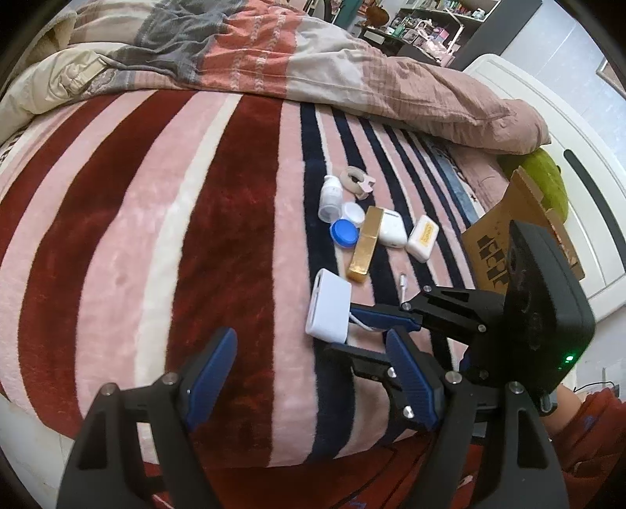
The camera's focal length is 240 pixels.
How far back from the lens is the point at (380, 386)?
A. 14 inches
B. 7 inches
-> B
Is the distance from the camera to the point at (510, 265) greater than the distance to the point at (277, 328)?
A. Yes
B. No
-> B
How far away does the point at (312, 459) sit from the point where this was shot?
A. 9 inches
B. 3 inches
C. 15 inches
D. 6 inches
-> D
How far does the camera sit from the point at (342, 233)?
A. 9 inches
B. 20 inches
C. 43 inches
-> A
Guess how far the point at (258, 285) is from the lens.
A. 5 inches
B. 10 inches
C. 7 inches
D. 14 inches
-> C
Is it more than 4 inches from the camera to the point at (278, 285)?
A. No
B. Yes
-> B
